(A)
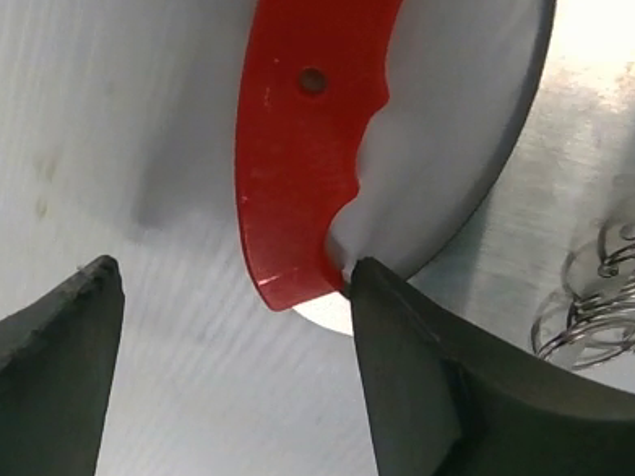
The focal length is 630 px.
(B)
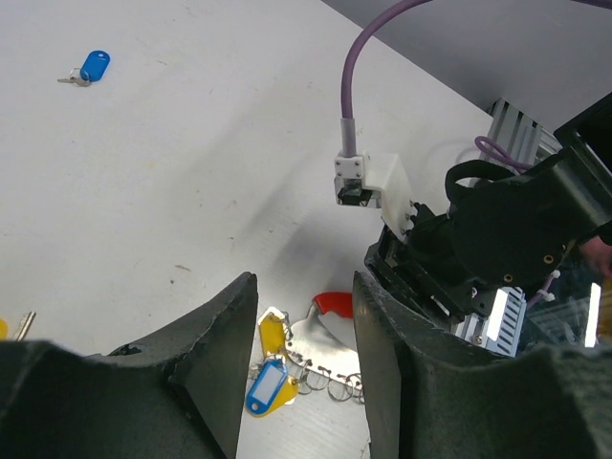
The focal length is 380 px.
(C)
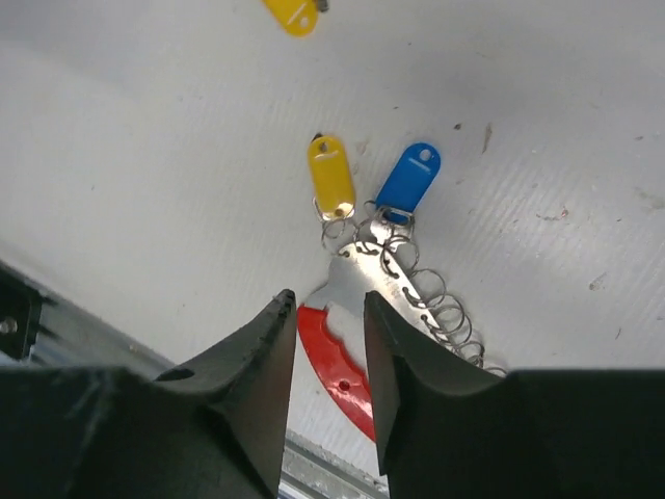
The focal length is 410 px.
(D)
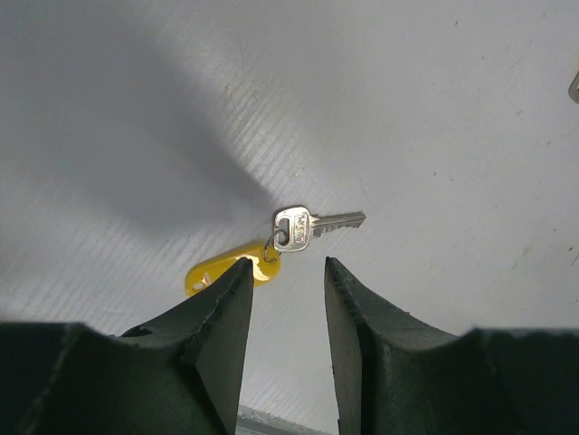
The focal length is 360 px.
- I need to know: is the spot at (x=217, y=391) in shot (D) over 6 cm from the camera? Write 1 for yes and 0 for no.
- 1
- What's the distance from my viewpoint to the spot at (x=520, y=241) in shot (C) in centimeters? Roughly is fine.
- 22 cm.
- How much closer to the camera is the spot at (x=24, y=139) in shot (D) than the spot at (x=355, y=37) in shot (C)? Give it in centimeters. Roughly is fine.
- 9 cm.
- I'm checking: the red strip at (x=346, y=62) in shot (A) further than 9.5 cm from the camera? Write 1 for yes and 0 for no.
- 1
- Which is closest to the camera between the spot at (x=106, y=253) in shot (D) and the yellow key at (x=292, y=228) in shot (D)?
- The spot at (x=106, y=253) in shot (D).
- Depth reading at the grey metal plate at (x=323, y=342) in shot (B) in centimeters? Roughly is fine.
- 37 cm.
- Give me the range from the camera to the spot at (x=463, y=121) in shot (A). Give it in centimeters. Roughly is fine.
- 13 cm.
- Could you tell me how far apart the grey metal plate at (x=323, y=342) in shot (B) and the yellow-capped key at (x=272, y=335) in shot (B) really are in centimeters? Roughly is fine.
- 5 cm.
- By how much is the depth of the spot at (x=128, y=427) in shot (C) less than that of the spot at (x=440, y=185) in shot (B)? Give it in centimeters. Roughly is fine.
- 47 cm.
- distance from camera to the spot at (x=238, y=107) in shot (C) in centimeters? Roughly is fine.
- 25 cm.
